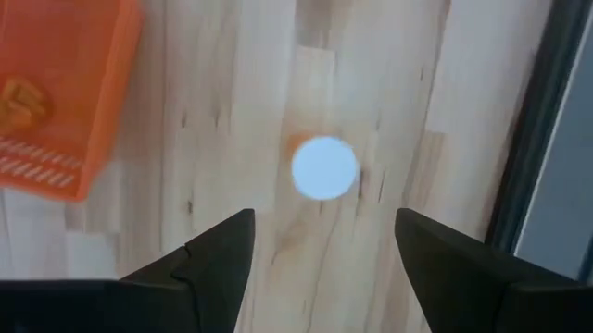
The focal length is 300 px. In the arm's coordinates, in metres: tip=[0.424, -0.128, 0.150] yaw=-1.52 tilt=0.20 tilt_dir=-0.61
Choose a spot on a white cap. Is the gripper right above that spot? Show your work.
White cap: pixel (324, 158)
Spot straight below the gripper: (295, 168)
Error right in the picture ≈ 0.019 m
Error up in the picture ≈ 0.006 m
Picture right, in the arm's axes = (cos(yaw), sin(yaw)) = (cos(-1.52), sin(-1.52)) = (0.051, -0.999)
Picture up, in the arm's axes = (-sin(yaw), cos(yaw)) = (0.999, 0.051)
Move = error right * picture right + error up * picture up = 0.019 * (0.051, -0.999) + 0.006 * (0.999, 0.051) = (0.007, -0.019) m
Target = tip + move = (0.424, -0.128) + (0.007, -0.019) = (0.431, -0.147) m
Length of the move = sqrt(0.007^2 + (-0.019)^2) = 0.02025 m
Lined up (within 0.02 m)? 0.02025 >= 0.02, so no
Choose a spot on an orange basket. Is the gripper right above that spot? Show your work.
Orange basket: pixel (69, 38)
Spot straight below the gripper: (295, 168)
Error right in the picture ≈ -0.163 m
Error up in the picture ≈ 0.090 m
Picture right, in the arm's axes = (cos(yaw), sin(yaw)) = (cos(-1.52), sin(-1.52)) = (0.051, -0.999)
Picture up, in the arm's axes = (-sin(yaw), cos(yaw)) = (0.999, 0.051)
Move = error right * picture right + error up * picture up = -0.163 * (0.051, -0.999) + 0.090 * (0.999, 0.051) = (0.082, 0.167) m
Target = tip + move = (0.424, -0.128) + (0.082, 0.167) = (0.506, 0.039) m
Length of the move = sqrt(0.082^2 + 0.167^2) = 0.186 m
Lined up (within 0.02 m)? 0.186 >= 0.02, so no
